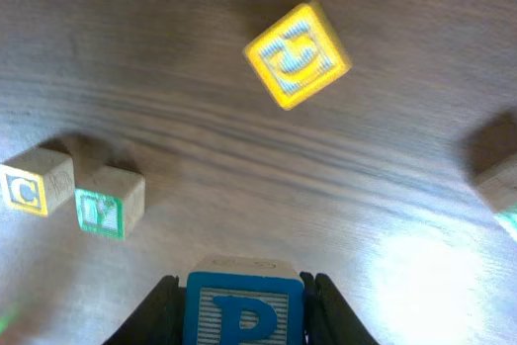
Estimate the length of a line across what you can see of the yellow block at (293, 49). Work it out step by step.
Actual size ≈ 3.2 cm
Endpoints: (277, 23), (319, 89)
Size in pixels = √((319 − 277)² + (89 − 23)²) = 78 px
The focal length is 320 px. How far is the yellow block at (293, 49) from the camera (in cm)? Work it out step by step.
Distance from the camera = focal length × actual size / size in pixels = 320 × 3.2 / 78 = 13.1 cm
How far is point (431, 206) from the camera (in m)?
0.180
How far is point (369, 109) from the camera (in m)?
0.164
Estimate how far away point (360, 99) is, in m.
0.163
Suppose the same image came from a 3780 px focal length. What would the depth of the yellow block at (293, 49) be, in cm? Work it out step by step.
Distance from the camera = focal length × actual size / size in pixels = 3780 × 3.2 / 78 = 155.1 cm
